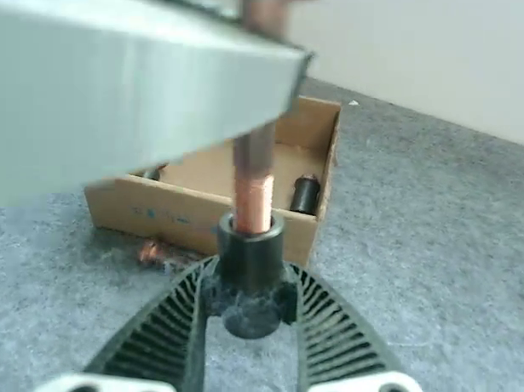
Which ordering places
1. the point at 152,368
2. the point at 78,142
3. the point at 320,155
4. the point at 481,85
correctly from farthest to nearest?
the point at 481,85, the point at 320,155, the point at 152,368, the point at 78,142

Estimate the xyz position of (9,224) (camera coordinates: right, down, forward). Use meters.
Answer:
(-0.178, 0.020, 0.278)

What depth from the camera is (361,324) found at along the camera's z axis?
0.092 metres

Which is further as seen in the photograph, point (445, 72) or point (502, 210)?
point (445, 72)

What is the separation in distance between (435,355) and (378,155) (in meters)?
0.202

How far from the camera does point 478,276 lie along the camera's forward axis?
26.3 cm

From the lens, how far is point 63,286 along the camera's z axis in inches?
9.49

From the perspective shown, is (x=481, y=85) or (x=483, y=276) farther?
(x=481, y=85)

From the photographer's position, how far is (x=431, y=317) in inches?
9.30

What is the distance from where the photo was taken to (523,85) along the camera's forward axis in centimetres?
37.5

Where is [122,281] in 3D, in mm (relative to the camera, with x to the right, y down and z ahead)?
(-88, 54, 246)

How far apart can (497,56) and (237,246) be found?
0.397 metres

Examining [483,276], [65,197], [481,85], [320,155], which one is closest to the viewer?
[483,276]

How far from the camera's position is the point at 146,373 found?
0.078 m

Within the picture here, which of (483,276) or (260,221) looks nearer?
(260,221)

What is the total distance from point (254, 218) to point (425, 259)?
21.6cm

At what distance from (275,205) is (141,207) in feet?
0.341

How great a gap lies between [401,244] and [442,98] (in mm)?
224

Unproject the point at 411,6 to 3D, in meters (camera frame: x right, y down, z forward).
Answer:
(0.154, -0.196, 0.392)

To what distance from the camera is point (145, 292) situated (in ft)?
0.788

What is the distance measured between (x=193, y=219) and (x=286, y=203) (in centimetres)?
9.0

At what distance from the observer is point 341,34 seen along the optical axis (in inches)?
17.50

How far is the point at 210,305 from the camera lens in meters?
0.105
